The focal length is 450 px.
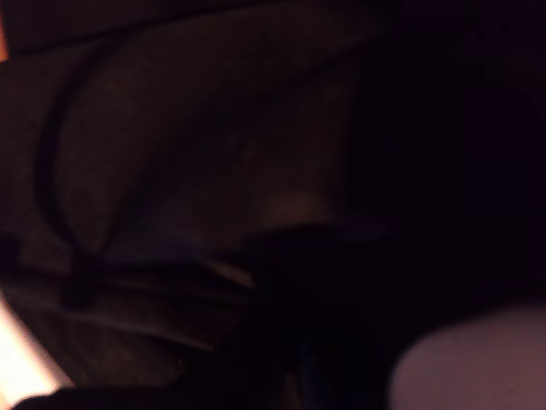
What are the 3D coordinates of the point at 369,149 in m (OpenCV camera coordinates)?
(0.033, -0.019, 0.151)

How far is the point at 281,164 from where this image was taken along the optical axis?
0.553 ft

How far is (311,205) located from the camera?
0.165 metres

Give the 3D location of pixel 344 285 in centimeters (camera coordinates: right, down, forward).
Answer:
(2.6, 3.0, 16.5)

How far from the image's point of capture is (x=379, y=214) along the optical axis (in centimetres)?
15.3

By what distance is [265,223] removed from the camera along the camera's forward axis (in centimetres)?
17.6

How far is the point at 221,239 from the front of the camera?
0.614ft

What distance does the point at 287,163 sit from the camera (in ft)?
0.548

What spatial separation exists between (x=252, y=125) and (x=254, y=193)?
0.087 ft

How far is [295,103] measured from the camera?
16.3 centimetres

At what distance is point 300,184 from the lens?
0.543 ft

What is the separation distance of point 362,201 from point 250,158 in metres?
0.047

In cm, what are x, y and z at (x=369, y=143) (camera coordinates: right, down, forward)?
(3.3, -2.1, 15.1)

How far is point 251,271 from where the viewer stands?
0.186 meters

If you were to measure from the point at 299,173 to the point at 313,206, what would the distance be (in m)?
0.013
